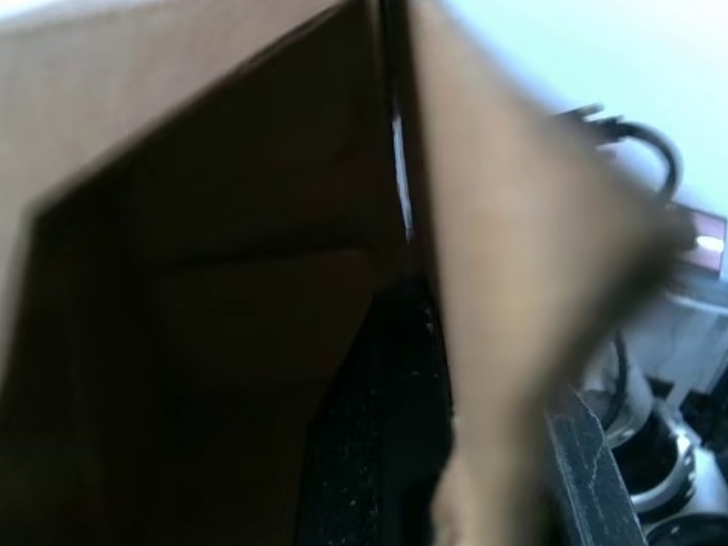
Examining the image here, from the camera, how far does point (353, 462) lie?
0.066 meters

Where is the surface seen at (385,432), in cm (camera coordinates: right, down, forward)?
(0.2, 1.8, 6.9)

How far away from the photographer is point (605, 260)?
0.146 feet

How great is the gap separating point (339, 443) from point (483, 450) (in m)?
0.016

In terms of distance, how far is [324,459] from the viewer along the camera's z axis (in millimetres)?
67

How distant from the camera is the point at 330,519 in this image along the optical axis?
0.203 feet

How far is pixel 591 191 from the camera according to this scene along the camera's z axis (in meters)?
0.049

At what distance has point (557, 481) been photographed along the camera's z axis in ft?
0.213

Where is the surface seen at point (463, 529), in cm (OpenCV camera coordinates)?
(1.0, 2.7, 6.4)

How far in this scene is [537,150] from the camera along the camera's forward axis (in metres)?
0.059

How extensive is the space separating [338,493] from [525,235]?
33 mm

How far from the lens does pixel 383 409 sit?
7.1 cm

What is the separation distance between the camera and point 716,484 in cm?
35.1

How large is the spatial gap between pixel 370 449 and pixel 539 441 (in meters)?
0.018

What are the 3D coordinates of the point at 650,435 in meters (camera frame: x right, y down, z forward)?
(0.161, 0.091, 0.337)
